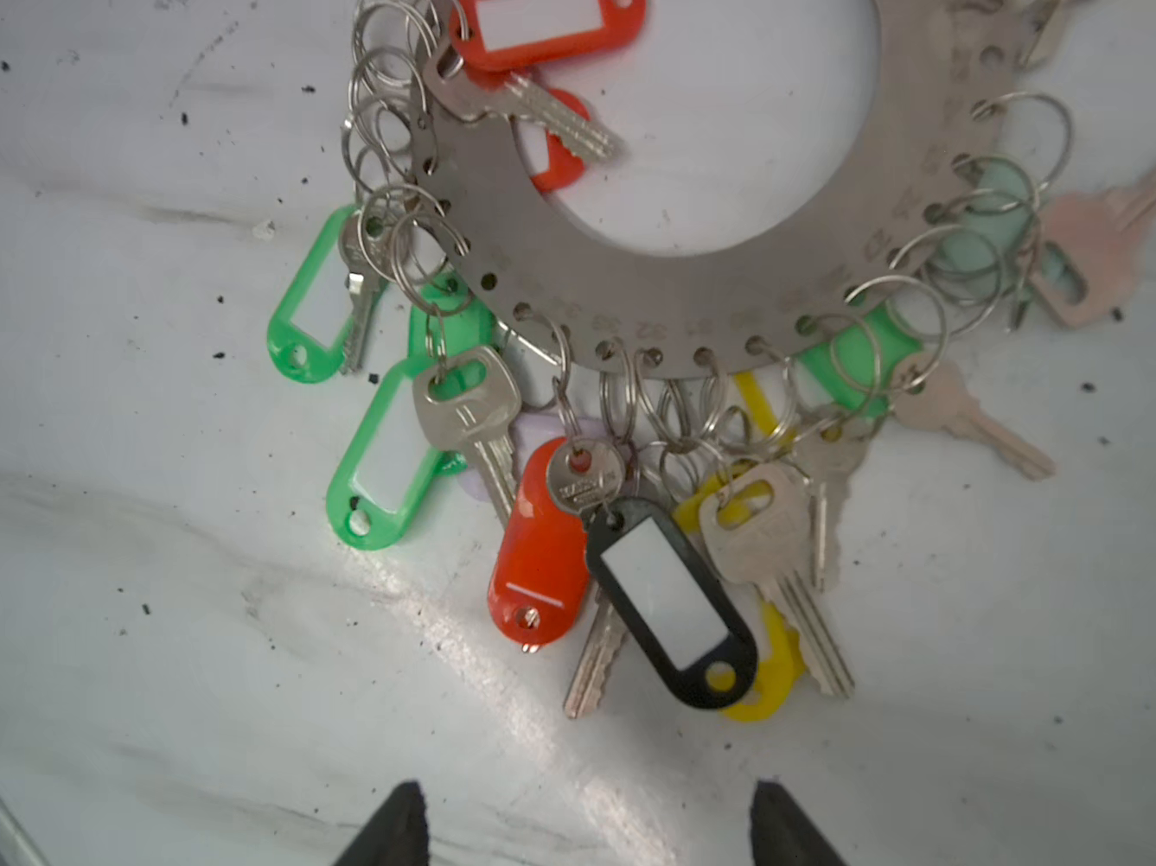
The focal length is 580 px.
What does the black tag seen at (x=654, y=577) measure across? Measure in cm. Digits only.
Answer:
2.2
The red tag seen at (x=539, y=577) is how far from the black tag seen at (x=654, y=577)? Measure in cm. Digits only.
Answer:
2.7
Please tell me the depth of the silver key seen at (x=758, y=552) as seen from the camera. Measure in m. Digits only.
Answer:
0.134
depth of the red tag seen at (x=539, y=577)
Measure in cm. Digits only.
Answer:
13.8
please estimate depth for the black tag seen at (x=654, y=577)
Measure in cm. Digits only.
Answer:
13.1
